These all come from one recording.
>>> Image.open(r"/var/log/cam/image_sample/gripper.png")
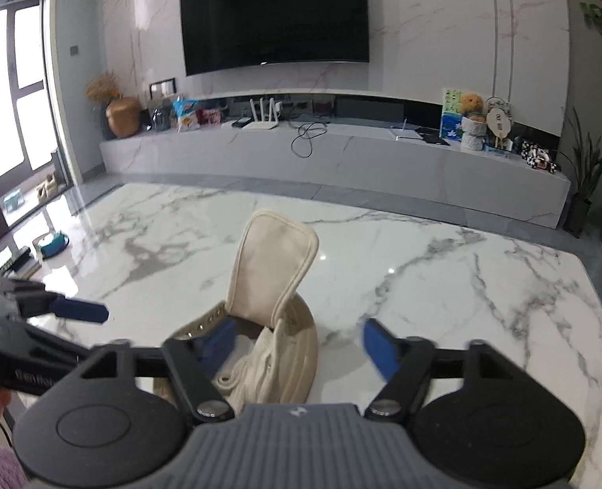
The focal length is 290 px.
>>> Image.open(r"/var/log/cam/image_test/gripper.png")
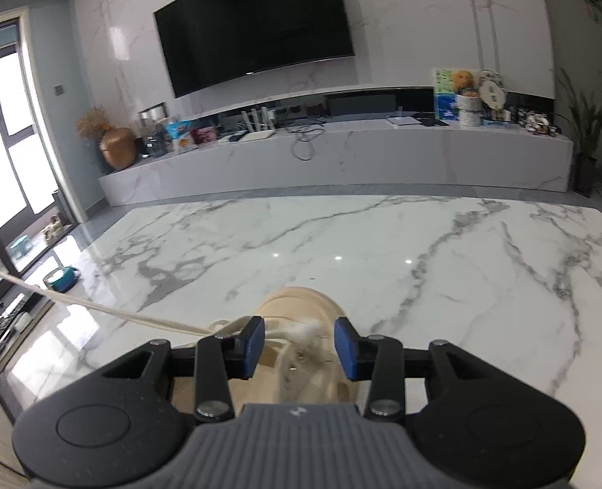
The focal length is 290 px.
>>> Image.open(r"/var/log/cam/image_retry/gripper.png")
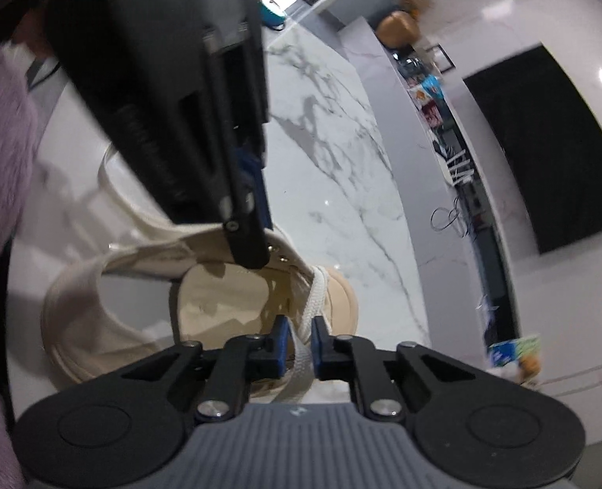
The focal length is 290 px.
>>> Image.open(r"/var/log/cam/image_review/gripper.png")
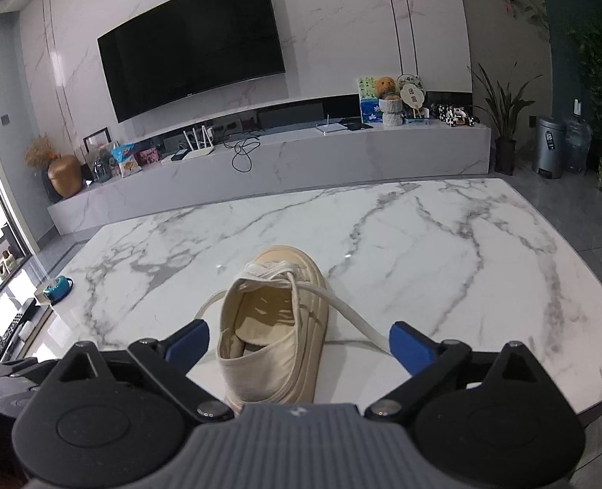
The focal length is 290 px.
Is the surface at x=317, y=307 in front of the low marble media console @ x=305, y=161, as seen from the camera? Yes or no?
Yes
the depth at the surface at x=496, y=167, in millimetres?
1576 mm
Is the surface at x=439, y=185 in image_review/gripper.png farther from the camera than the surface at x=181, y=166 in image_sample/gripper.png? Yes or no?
No
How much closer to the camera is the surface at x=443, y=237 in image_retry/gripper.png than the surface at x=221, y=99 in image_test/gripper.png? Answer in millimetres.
334 mm
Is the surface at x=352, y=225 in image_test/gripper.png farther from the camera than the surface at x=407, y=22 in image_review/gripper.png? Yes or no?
No
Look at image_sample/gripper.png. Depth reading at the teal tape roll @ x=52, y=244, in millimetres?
463 mm
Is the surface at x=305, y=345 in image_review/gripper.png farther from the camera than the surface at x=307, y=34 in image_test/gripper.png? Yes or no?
No
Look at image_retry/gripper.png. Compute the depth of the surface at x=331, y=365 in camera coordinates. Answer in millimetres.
95 mm
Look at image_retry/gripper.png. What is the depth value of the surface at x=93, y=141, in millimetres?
185 mm
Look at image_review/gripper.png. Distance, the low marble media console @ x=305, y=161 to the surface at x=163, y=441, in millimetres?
1676 mm
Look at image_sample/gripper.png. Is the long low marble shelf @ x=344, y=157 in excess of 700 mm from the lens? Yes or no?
Yes
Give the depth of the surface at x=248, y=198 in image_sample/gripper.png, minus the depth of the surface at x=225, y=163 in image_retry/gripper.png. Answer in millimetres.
519 mm
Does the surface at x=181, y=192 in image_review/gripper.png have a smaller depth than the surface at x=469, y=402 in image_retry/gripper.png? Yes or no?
No
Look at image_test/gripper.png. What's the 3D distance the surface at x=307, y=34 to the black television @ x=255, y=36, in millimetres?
306 mm
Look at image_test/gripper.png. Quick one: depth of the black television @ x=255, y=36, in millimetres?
1346 mm
